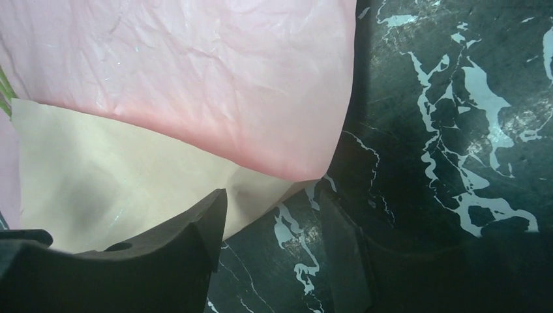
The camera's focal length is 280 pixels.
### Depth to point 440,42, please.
119 mm

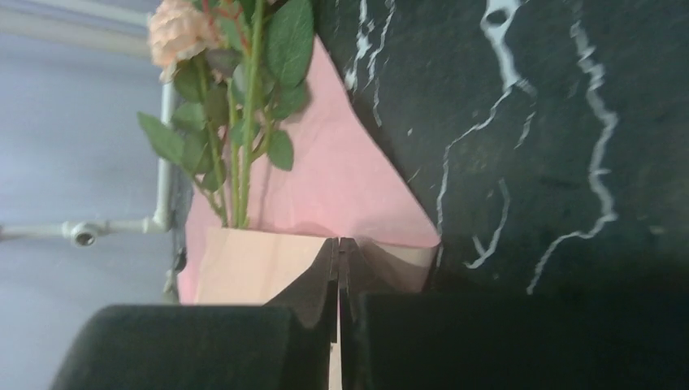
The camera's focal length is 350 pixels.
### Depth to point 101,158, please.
723 mm

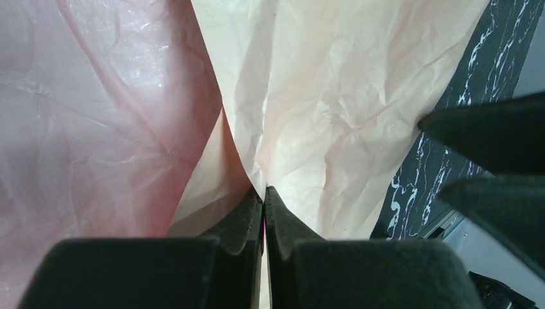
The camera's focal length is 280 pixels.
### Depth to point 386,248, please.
33 mm

